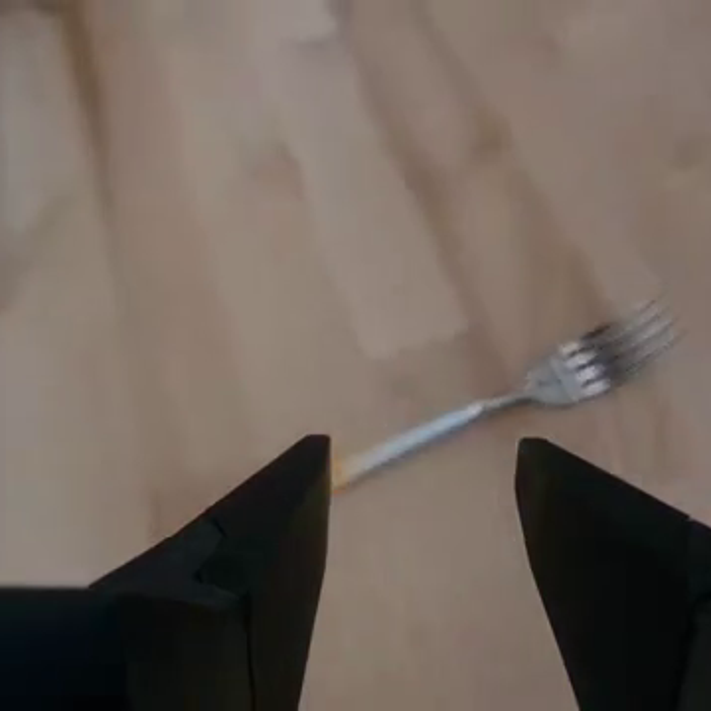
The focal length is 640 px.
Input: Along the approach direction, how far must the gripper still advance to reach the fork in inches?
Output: 5 inches ahead.
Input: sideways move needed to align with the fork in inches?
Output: 3 inches right.
